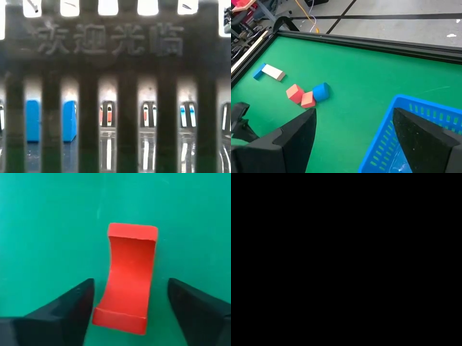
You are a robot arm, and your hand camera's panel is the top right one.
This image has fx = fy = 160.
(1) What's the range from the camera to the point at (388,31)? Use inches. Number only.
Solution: 63.8
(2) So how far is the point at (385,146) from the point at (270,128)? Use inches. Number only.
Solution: 11.2
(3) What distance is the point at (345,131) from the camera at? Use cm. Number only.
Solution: 27.3
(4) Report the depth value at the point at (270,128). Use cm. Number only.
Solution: 36.3
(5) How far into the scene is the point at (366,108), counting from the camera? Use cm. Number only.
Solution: 27.9
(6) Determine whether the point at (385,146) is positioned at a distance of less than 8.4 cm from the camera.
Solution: no
